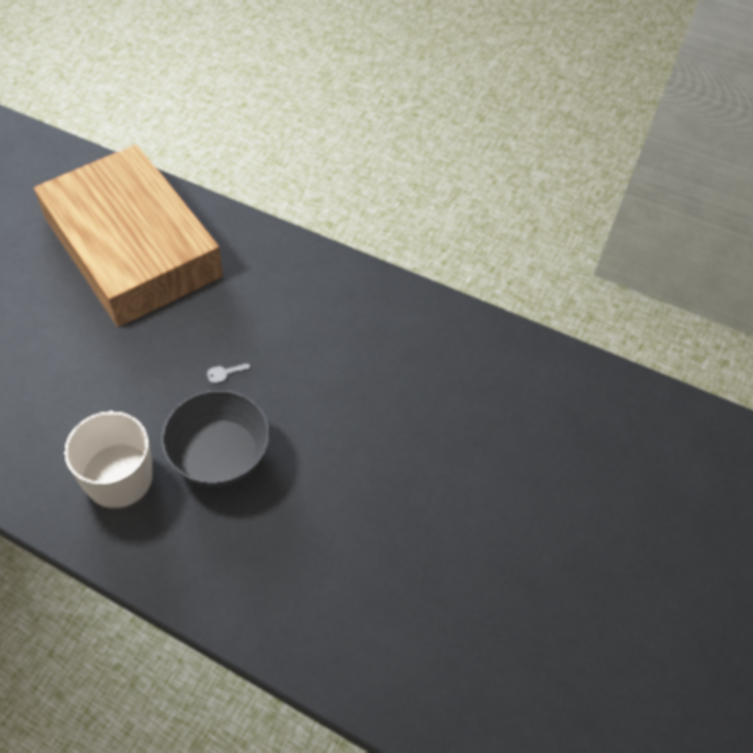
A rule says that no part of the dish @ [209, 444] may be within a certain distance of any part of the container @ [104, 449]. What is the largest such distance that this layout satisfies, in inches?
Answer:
0.6
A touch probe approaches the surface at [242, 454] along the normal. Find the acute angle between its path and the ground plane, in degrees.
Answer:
90
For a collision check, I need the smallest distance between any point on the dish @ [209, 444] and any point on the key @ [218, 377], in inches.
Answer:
1.9
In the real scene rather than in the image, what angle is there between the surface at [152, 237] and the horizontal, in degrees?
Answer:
0
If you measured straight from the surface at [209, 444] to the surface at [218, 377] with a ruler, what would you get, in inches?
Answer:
3.7
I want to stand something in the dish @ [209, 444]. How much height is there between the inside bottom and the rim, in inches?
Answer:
1.6
